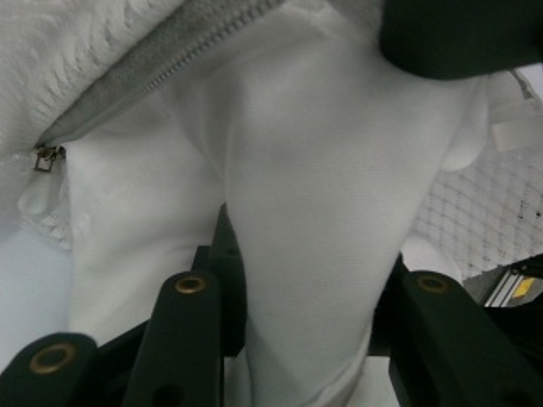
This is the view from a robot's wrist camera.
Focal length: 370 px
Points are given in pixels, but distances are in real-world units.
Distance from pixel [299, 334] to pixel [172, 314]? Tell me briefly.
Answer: Roughly 2.3 cm in a straight line.
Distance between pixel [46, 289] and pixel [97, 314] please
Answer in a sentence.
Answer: The distance is about 4.5 cm.
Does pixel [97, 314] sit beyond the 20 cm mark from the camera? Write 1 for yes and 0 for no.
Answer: 0
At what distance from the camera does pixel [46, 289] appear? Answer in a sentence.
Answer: I'd say 15.4 cm.
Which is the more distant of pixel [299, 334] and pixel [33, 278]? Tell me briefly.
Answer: pixel [33, 278]
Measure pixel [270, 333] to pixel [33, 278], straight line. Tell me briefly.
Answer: Roughly 13.1 cm.
